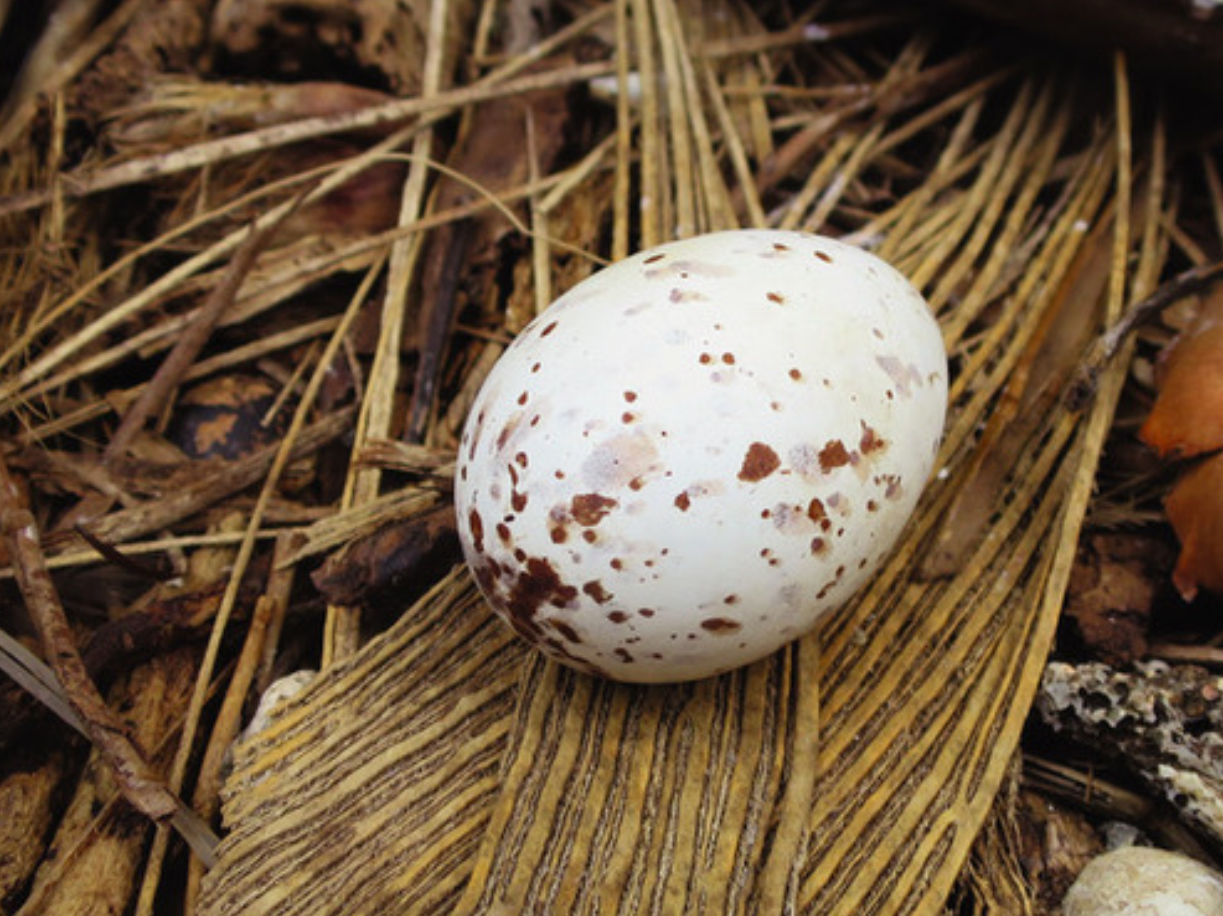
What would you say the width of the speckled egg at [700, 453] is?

approximately 3.6 centimetres

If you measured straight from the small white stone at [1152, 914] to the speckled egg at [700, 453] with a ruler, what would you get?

approximately 5.9 centimetres

